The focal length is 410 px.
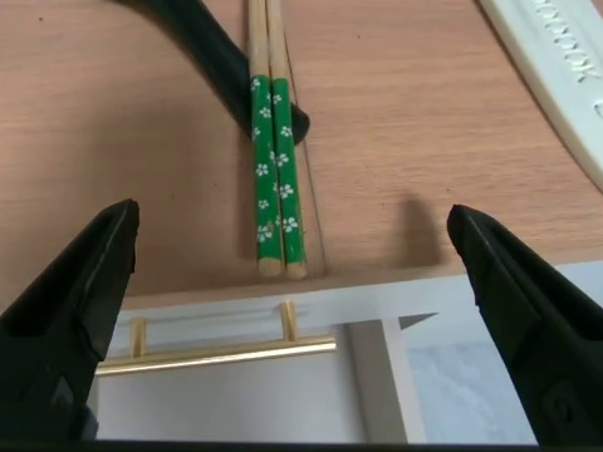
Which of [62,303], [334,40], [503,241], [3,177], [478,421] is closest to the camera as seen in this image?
[62,303]

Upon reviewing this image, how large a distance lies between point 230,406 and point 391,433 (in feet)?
0.609

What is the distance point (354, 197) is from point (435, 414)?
2.664 ft

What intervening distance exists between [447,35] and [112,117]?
0.559 ft

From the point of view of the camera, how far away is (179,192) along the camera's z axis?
0.525 ft

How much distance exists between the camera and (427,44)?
21.5 cm

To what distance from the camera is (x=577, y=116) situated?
0.616 feet

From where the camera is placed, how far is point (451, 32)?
21.8 cm

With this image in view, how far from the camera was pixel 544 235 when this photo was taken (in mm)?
172

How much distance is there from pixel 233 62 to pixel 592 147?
0.154m

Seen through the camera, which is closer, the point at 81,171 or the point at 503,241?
the point at 503,241

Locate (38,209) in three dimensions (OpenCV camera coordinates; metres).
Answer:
(-0.101, -0.006, 0.149)

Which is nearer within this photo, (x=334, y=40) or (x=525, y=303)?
(x=525, y=303)

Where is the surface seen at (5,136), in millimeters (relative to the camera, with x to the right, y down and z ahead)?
(-122, -37, 159)

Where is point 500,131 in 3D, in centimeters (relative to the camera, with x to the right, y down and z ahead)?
(8.8, -4.2, 19.2)

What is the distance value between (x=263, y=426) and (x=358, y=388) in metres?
0.124

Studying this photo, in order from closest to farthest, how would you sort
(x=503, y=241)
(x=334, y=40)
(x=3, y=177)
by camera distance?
(x=503, y=241) → (x=3, y=177) → (x=334, y=40)

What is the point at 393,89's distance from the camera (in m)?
0.199

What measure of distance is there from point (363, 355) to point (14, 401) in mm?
467

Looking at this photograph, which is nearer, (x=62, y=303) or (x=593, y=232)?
(x=62, y=303)

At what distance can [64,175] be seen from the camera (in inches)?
6.17

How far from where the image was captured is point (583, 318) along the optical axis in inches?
3.41

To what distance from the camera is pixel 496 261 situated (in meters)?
0.104
